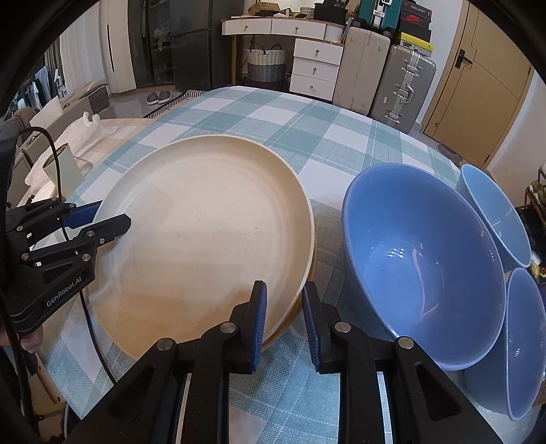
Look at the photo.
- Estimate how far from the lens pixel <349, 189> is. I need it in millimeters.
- 124 millimeters
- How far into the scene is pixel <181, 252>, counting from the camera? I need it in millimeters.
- 156 millimeters
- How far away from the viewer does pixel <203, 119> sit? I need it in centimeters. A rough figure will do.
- 33 centimeters
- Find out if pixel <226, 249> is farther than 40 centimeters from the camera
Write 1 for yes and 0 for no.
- 0
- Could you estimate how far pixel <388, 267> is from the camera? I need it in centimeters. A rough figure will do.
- 18 centimeters
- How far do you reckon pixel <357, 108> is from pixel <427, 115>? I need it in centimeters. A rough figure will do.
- 84 centimeters
